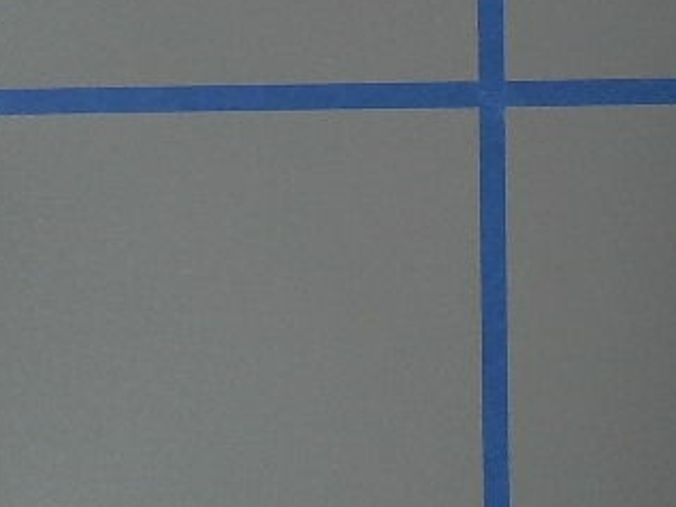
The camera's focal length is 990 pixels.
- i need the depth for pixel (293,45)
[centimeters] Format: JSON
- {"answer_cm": 38.1}
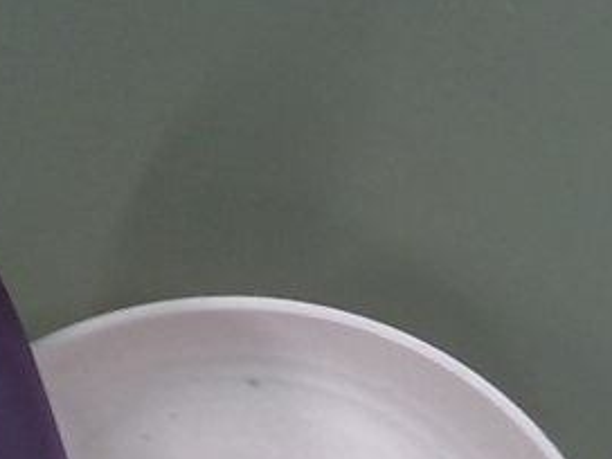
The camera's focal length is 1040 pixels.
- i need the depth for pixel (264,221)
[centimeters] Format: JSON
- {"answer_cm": 27.1}
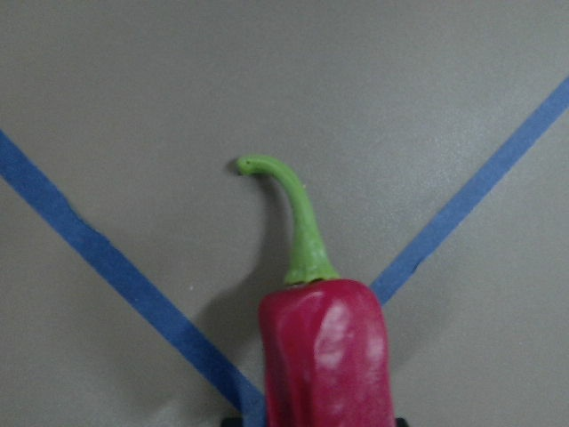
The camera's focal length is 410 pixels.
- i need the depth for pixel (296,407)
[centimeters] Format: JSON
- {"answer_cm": 12.5}
